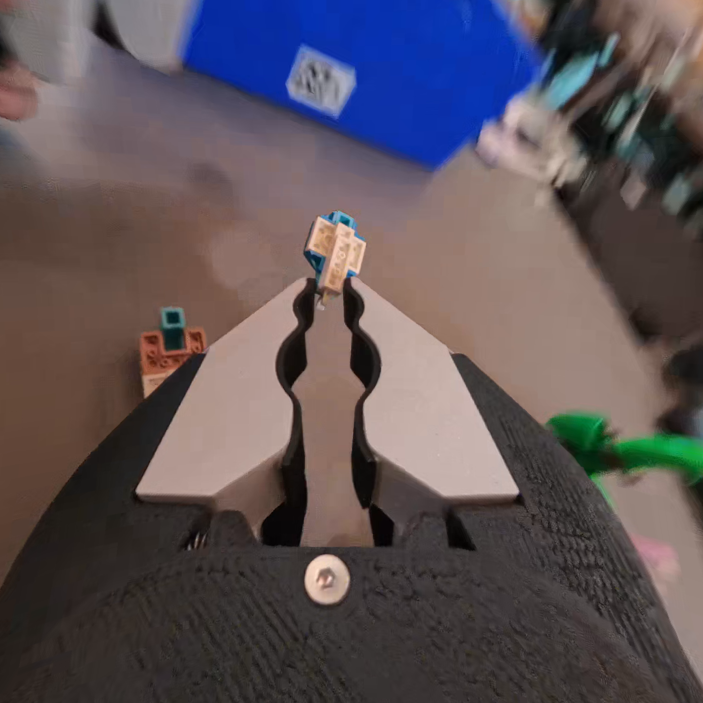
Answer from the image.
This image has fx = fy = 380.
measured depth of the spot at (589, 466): 22.7 cm.
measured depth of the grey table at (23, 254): 13.9 cm.
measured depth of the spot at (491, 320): 28.6 cm.
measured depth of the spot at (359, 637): 4.9 cm.
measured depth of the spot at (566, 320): 34.6 cm.
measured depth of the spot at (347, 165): 27.1 cm.
